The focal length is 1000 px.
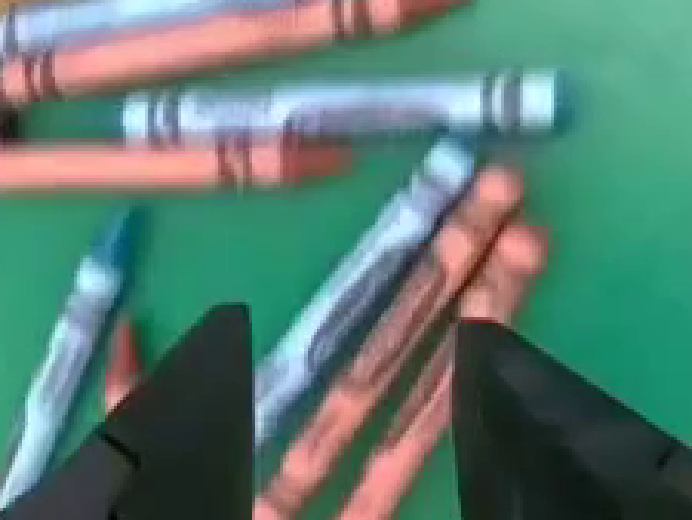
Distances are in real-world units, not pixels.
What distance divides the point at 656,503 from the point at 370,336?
0.109 metres

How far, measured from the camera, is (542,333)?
173mm

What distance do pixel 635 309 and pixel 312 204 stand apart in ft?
0.189

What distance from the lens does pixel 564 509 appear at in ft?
0.241

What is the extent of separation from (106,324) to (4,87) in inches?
1.96

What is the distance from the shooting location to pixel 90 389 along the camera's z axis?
0.191 m

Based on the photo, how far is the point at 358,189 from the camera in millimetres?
178

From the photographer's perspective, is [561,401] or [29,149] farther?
[29,149]

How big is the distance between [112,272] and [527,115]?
0.263ft

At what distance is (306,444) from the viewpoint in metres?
0.180

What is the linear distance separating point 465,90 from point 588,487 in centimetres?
10.8

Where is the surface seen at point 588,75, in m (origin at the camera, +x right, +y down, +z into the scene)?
(0.040, -0.031, 0.168)

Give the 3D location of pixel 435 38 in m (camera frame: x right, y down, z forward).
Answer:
(0.015, -0.039, 0.173)

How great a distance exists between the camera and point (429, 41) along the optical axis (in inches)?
6.82

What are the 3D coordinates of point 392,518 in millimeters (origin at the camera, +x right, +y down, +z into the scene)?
(8, 45, 180)

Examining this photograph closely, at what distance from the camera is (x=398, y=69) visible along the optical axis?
0.175 m

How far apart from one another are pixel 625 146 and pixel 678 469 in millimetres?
103

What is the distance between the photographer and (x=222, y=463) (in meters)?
0.074

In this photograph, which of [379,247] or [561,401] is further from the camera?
[379,247]

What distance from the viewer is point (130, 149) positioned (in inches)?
7.13
